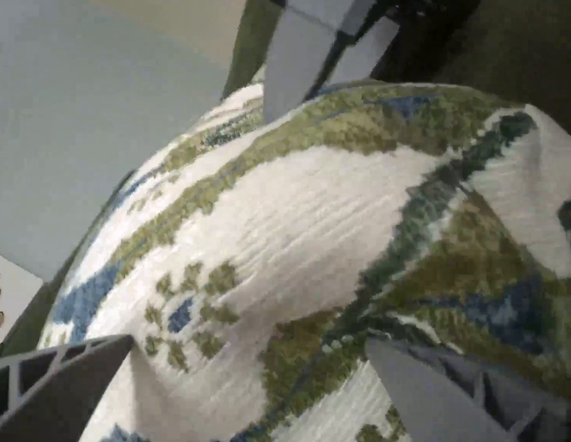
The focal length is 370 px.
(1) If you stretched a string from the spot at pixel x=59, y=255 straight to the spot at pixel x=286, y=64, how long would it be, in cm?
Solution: Straight line: 107.0 cm.
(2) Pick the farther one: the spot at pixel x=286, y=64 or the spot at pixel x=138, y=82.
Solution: The spot at pixel x=138, y=82.
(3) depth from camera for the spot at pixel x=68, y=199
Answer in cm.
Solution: That's 107.5 cm.
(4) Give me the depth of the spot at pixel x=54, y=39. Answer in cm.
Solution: That's 136.1 cm.
